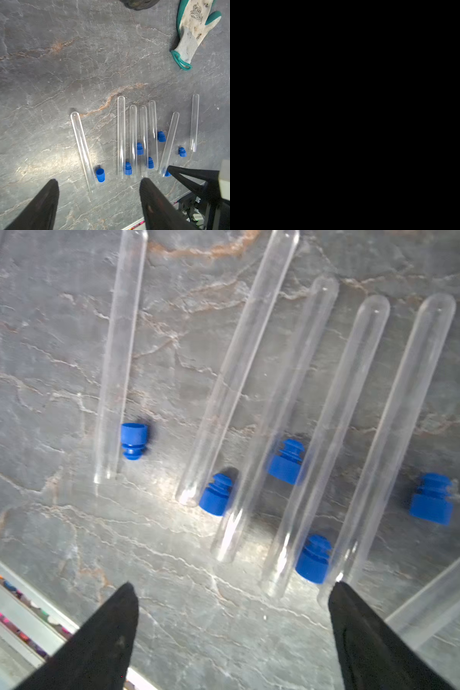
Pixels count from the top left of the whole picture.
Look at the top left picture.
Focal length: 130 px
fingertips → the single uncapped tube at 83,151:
4.6 in
